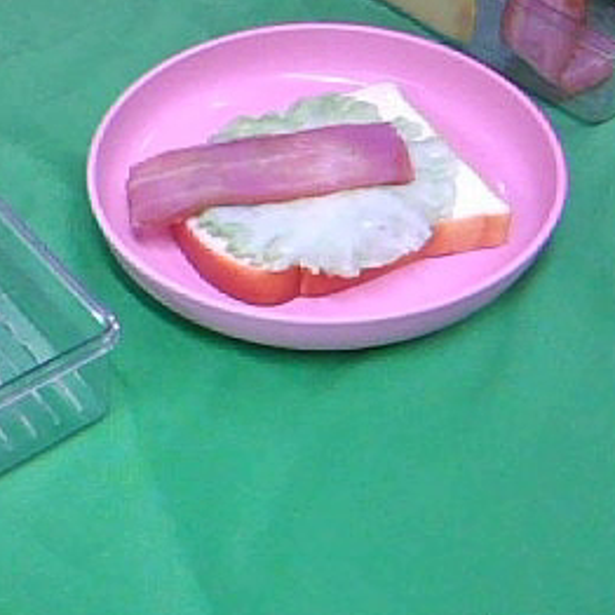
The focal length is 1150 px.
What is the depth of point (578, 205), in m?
0.535
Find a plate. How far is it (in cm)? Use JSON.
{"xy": [242, 73], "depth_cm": 58.2}
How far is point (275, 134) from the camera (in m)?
0.528
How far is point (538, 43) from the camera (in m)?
0.574
